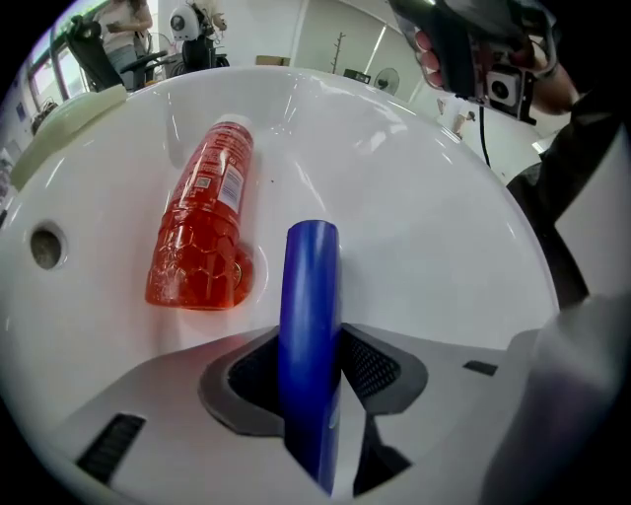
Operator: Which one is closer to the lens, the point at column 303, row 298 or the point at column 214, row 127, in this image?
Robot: the point at column 303, row 298
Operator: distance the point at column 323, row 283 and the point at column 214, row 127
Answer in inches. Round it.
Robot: ~7 in
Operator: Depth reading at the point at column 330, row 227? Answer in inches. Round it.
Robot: ~4 in
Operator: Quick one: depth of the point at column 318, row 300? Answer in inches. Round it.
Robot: ~3 in
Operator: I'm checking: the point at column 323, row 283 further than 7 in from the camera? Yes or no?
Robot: no
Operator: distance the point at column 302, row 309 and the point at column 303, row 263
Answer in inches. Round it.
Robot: ~1 in
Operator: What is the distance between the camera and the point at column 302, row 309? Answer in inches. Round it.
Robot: ~3 in
